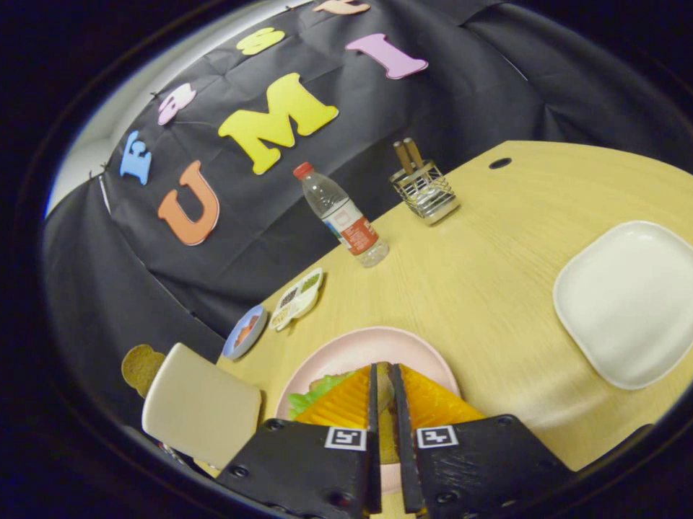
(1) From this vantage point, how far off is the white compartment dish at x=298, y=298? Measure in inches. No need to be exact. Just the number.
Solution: 21
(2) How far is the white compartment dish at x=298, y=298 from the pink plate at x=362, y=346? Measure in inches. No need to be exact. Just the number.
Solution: 12
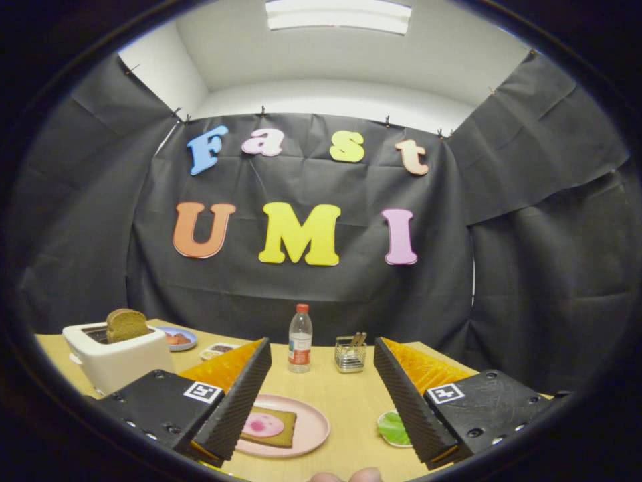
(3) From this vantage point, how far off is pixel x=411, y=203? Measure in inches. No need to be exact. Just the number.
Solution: 42
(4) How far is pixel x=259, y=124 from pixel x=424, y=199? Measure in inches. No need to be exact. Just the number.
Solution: 44
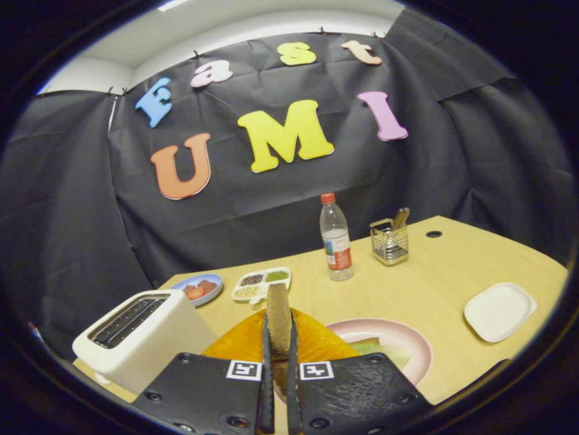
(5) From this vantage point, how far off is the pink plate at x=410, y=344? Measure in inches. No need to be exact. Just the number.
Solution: 7
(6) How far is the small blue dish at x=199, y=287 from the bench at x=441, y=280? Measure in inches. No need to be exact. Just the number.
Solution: 26
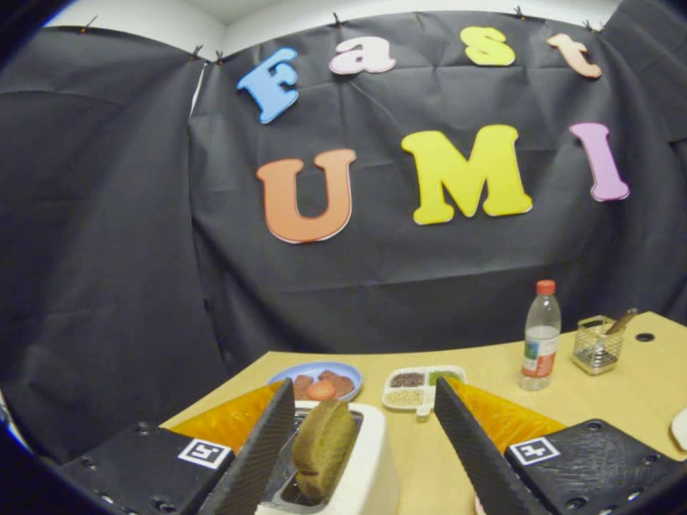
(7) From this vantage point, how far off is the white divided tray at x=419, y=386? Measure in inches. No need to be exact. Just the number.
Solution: 20
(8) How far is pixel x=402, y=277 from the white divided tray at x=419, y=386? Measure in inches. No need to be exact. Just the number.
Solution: 16
